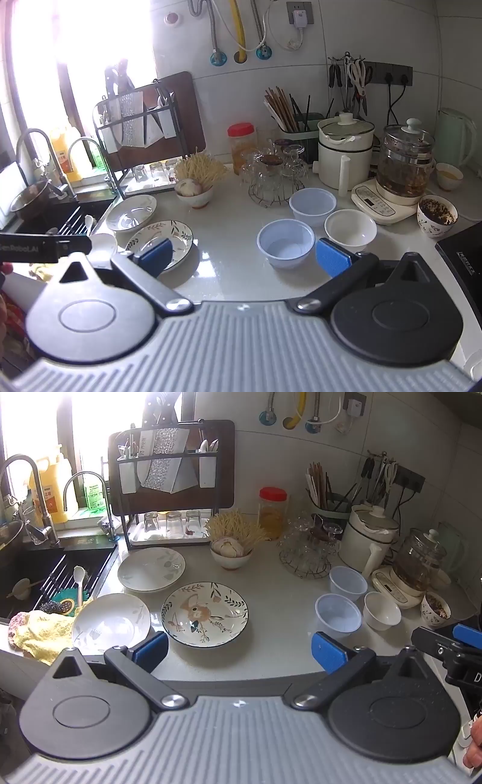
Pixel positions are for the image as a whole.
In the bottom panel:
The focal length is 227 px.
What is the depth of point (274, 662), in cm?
42.1
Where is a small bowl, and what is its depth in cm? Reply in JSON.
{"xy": [231, 557], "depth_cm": 55.7}
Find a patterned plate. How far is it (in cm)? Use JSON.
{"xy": [204, 613], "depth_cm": 48.8}
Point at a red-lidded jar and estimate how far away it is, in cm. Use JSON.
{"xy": [273, 512], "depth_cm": 71.6}
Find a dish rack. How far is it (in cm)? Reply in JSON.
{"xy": [171, 456], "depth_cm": 50.0}
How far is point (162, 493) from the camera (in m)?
0.613
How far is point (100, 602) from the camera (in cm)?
44.4
